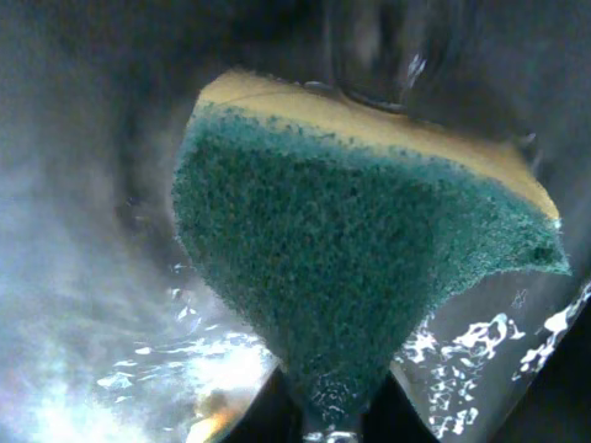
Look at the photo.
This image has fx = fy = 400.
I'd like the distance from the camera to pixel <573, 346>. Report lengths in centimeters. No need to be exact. 10 centimeters.
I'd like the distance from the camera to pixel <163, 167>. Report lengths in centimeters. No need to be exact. 8 centimeters.
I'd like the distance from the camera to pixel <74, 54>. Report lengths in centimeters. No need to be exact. 7 centimeters.
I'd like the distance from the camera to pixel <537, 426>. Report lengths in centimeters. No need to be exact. 11 centimeters.
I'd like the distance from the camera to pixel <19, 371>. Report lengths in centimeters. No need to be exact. 11 centimeters.
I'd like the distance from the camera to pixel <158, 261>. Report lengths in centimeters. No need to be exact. 9 centimeters.
